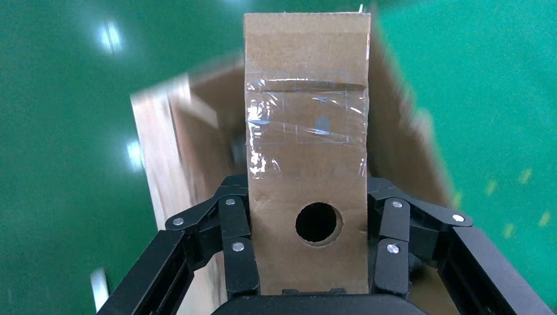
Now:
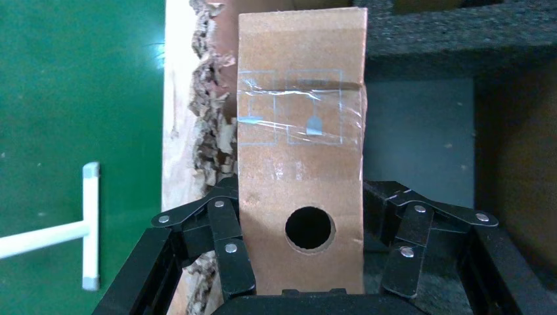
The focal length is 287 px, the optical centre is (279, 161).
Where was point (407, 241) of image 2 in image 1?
on the gripper
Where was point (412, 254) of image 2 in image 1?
on the gripper
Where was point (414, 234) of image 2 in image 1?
on the gripper
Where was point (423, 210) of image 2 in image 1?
on the gripper
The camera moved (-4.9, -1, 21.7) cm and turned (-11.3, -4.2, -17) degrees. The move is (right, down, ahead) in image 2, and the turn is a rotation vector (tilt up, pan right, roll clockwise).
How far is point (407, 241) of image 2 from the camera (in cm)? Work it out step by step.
Same point in image 1: it moves with the camera, so can't triangulate
Estimated depth: about 9.6 cm
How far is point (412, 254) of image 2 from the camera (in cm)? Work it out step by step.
Same point in image 1: it moves with the camera, so can't triangulate
Estimated depth: about 8.9 cm
